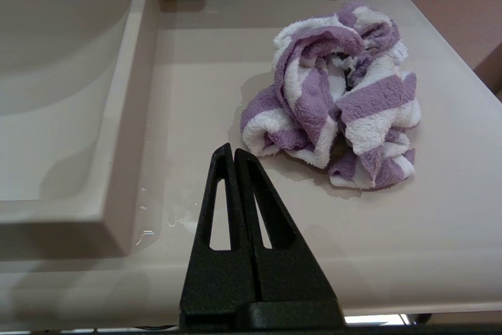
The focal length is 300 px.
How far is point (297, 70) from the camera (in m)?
0.230
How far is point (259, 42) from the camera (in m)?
0.364
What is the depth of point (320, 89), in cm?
23.2
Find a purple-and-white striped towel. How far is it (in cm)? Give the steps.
Location: (333, 103)
Endpoints: (272, 66), (419, 121)
Size in pixels = √((419 − 272)² + (121 − 66)²) = 157 px
Actual size ≈ 13.4 cm
Distance from the camera = focal length × actual size / size in pixels = 300 × 13.4 / 157 = 25.6 cm
